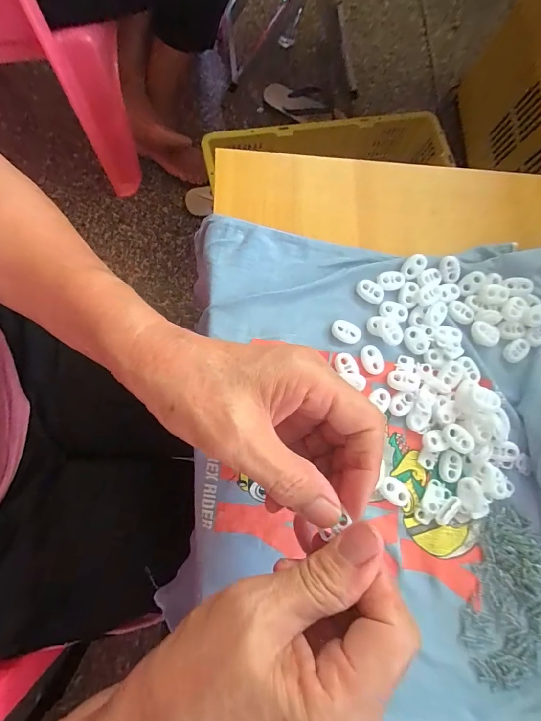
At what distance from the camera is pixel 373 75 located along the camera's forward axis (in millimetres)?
1061

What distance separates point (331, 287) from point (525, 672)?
0.292 m

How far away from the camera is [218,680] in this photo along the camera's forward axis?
0.133 meters

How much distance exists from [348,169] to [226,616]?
1.067 ft

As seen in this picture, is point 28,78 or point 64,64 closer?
point 64,64

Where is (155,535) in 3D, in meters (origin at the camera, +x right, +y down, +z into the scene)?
(-0.121, 0.183, 0.375)

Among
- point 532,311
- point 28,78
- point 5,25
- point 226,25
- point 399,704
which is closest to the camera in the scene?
point 399,704

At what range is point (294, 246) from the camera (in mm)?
281

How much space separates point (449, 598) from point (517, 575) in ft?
0.165

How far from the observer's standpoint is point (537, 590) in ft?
0.814

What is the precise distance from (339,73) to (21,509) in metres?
1.182

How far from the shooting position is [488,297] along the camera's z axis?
284mm

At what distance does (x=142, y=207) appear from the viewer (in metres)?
0.864

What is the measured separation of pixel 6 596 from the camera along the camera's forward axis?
0.314m

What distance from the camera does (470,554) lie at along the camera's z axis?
0.836 ft

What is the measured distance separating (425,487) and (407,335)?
0.112 metres

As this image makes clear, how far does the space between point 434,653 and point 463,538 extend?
73mm

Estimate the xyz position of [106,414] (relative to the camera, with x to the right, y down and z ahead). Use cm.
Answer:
(-17.7, 5.8, 38.0)

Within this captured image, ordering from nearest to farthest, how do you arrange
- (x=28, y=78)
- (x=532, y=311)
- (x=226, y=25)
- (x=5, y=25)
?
1. (x=532, y=311)
2. (x=5, y=25)
3. (x=28, y=78)
4. (x=226, y=25)

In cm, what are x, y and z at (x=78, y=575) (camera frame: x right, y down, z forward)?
(-18.3, 20.4, 33.9)

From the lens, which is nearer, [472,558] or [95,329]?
[95,329]

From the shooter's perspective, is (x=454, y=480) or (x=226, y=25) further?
(x=226, y=25)

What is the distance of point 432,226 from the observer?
0.331 metres
